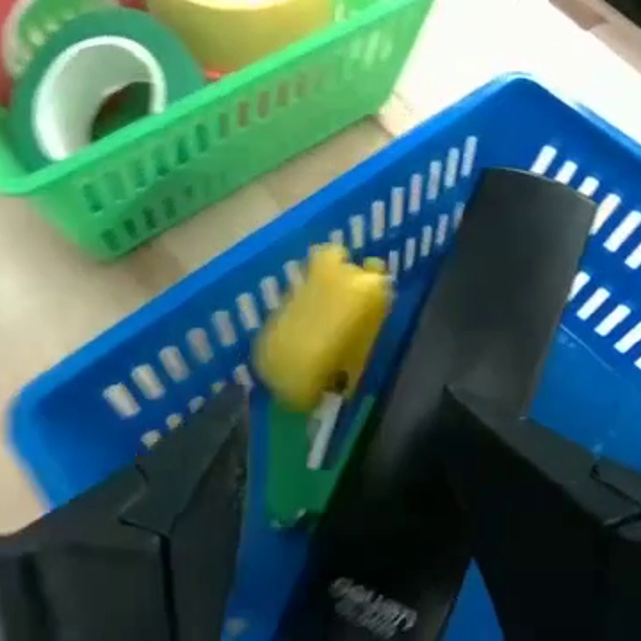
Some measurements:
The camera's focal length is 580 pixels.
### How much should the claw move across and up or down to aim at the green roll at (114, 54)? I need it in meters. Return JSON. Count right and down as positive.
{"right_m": -0.069, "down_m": -0.069}

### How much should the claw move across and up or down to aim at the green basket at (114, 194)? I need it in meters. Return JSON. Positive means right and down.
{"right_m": -0.062, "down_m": -0.031}

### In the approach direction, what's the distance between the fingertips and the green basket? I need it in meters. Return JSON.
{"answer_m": 0.066}

